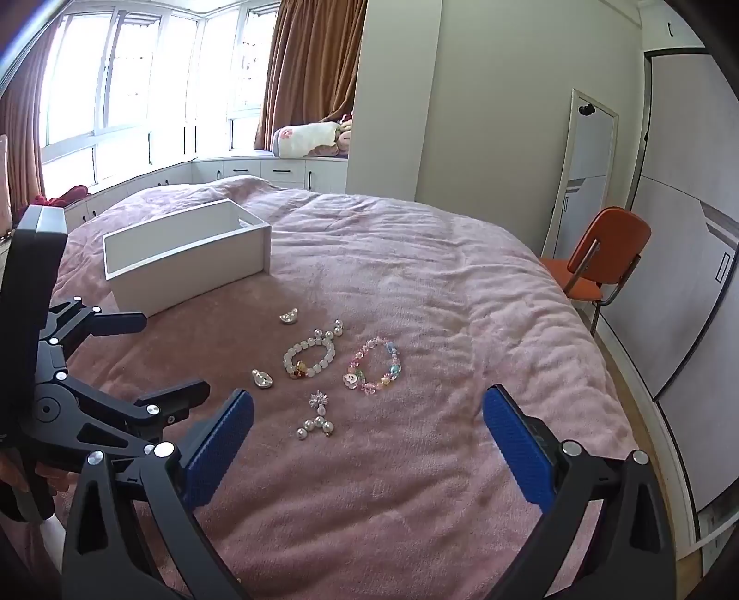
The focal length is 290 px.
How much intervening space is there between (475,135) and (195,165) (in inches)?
82.98

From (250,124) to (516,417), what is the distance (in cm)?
297.2

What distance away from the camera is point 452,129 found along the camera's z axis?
1.241m

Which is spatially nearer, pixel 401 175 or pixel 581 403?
pixel 581 403

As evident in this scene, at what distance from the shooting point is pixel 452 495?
0.696 ft

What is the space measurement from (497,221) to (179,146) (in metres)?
3.096

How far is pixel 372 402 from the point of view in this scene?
0.300 metres

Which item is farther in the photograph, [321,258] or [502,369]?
[321,258]

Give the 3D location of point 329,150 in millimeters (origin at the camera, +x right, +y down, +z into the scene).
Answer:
(-265, -1029, 1647)

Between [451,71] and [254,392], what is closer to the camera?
[254,392]

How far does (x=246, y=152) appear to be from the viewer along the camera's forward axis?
1957 millimetres

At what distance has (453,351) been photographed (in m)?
0.367

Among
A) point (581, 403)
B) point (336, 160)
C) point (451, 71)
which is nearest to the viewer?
point (581, 403)

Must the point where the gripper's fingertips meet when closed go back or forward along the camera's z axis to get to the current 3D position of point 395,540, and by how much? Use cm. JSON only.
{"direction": "forward", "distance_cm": 4.7}

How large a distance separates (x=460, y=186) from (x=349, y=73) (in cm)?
129.6

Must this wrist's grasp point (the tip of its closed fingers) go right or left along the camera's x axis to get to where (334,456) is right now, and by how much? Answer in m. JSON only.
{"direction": "left", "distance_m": 0.035}

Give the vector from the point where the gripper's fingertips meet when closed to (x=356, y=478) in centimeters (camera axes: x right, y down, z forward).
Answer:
(-1.3, 12.1, 9.8)

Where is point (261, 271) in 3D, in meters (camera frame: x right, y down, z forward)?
(-0.205, -0.067, 0.507)

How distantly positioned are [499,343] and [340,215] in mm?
578

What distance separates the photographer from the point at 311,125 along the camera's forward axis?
5.249ft

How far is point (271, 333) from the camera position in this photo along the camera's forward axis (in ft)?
1.238

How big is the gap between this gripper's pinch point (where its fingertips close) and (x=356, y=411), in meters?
0.180

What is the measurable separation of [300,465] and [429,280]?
38.5 cm

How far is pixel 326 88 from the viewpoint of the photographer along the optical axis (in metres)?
1.782

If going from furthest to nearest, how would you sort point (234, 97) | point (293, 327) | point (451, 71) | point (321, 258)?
1. point (234, 97)
2. point (451, 71)
3. point (321, 258)
4. point (293, 327)

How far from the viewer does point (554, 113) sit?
1049mm

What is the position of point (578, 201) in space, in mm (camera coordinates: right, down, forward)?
(1291, -651, 1311)
